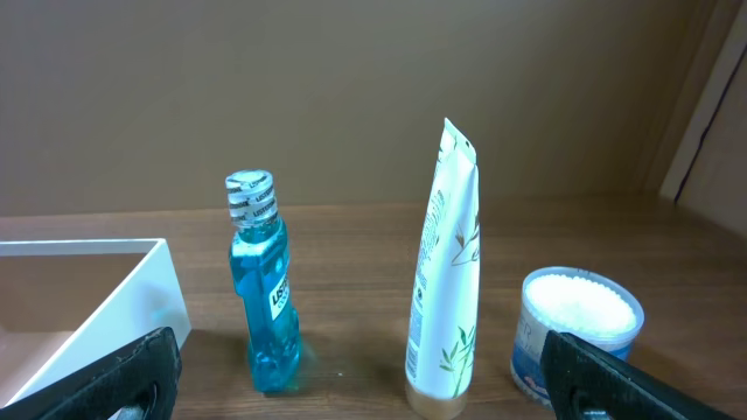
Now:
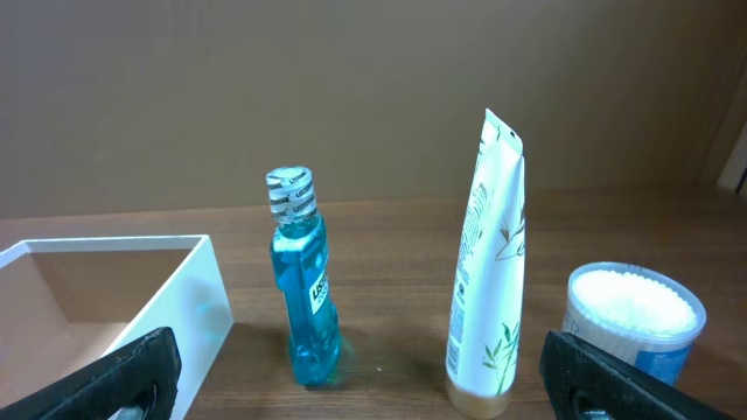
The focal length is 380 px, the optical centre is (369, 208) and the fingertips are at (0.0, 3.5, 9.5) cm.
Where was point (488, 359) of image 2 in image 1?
[445, 362]
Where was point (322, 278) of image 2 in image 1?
[283, 283]
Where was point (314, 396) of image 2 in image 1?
[273, 403]
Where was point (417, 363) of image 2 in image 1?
[378, 367]
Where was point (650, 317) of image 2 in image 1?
[596, 319]
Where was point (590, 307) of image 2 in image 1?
[541, 310]
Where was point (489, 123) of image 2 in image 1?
[447, 131]
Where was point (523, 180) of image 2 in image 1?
[477, 188]
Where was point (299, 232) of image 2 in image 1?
[259, 237]
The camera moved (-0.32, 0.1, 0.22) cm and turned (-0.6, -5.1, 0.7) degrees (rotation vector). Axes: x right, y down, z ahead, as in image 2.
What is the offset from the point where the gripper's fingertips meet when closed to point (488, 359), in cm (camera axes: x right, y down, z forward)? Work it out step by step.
Match in image 1: (445, 362)
Lens distortion: small
Without the rotation = (445, 362) rotated by (0.6, 5.1, -0.7) degrees = (482, 360)
Disparity in x = 482 - 488 = -6 px, too small to triangulate
Estimated depth ≈ 23.9 cm
Right of the camera = (x - centre x) · depth / focal length = (488 - 369) · 23.9 / 380 = 7.5 cm
Down from the camera = (y - centre y) · depth / focal length = (359 - 208) · 23.9 / 380 = 9.5 cm
Offset = (right, down, depth) - fingertips = (7.5, 9.5, 23.9) - (0.0, 3.5, 9.5) = (7.5, 6.0, 14.4) cm
Between the fingers? no
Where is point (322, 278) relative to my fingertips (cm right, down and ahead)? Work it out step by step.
Match in image 1: (283, 283)
Lens distortion: small
Without the rotation = (283, 283) rotated by (0.6, 5.1, -0.7) degrees = (319, 279)
Disparity in x = 319 - 322 = -3 px, too small to triangulate
Estimated depth ≈ 27.7 cm
Right of the camera = (x - centre x) · depth / focal length = (322 - 369) · 27.7 / 380 = -3.4 cm
Down from the camera = (y - centre y) · depth / focal length = (278 - 208) · 27.7 / 380 = 5.1 cm
Offset = (right, down, depth) - fingertips = (-3.4, 5.1, 27.7) - (0.0, 3.5, 9.5) = (-3.4, 1.6, 18.2) cm
Between the fingers? no
